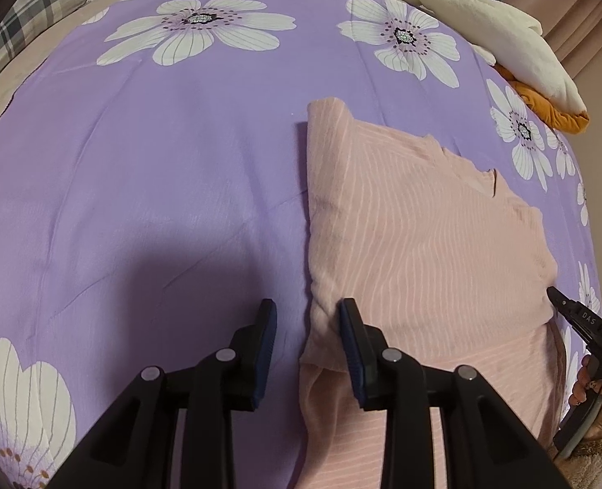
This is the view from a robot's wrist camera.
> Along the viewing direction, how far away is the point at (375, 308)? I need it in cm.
12.4 centimeters
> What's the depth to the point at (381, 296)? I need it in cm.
12.7 centimeters
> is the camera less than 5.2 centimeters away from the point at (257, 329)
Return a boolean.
false
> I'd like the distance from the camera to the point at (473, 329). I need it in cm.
13.7 centimeters
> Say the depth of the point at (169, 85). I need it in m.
0.152 meters
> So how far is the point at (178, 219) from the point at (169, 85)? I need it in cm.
12.4 centimeters
